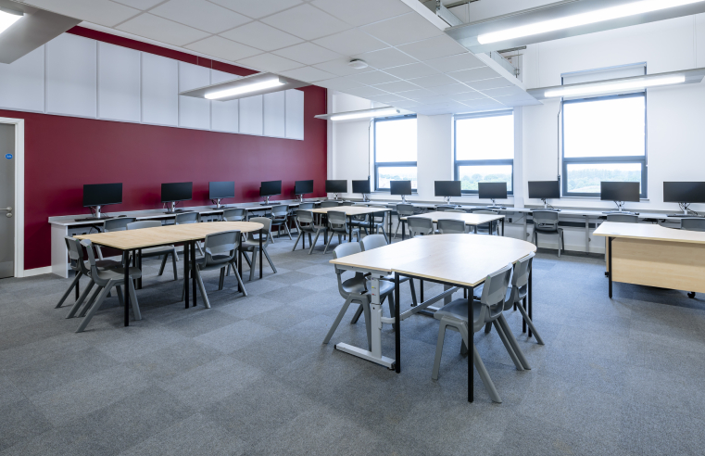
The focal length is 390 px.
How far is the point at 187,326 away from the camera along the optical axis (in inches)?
133

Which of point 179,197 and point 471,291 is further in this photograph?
point 179,197

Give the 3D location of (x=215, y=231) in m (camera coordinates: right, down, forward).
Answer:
(-1.52, 0.04, 4.31)

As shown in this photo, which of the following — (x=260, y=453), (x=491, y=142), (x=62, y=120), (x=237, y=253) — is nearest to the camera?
(x=260, y=453)

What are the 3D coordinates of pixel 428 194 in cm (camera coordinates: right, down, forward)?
(167, -74, 854)

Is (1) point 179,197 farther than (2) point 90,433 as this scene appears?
Yes

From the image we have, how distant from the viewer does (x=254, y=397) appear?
2.23 meters

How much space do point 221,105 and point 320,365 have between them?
623 cm

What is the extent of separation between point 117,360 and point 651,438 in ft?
10.5

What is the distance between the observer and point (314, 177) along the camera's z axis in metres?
9.68

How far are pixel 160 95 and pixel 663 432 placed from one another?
727 cm

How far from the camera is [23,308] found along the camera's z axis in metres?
3.87

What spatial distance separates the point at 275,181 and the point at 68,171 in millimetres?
3675

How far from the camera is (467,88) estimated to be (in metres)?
5.82

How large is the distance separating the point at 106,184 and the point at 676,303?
7.16 metres

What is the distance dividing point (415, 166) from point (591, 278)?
4739 millimetres

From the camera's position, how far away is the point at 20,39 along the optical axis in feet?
13.0

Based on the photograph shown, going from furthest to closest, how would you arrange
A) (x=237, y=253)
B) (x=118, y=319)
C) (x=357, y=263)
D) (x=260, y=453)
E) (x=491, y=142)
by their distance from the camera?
1. (x=491, y=142)
2. (x=237, y=253)
3. (x=118, y=319)
4. (x=357, y=263)
5. (x=260, y=453)

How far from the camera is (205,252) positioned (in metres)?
4.01

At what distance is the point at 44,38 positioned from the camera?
4031 millimetres

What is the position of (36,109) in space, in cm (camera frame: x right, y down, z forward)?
(-420, -157, 517)

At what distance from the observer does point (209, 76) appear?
7.12 metres

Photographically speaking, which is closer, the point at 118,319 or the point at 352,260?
the point at 352,260
